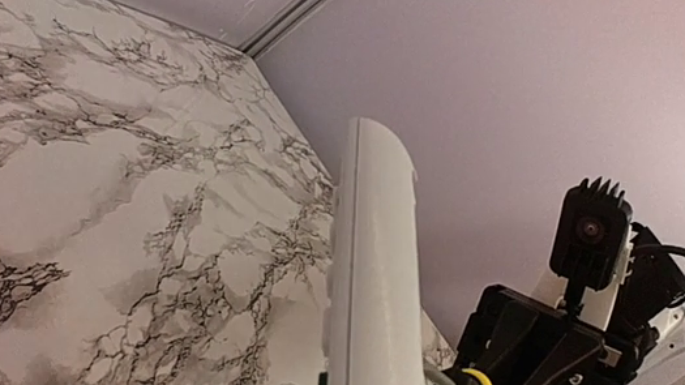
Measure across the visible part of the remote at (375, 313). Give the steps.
True size ≈ 1.8 cm
Edges: (330, 311), (420, 315)
Apparent size = sqrt((420 - 330)^2 + (315 - 311)^2) = 90 px
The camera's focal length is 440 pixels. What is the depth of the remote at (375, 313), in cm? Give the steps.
Distance = focal length * true size / apparent size = 440 * 1.8 / 90 = 8.8 cm
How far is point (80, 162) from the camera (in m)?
0.270
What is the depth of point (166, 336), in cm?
25.5
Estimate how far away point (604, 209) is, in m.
0.195
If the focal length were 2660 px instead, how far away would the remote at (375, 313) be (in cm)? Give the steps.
Distance = focal length * true size / apparent size = 2660 * 1.8 / 90 = 53.2 cm
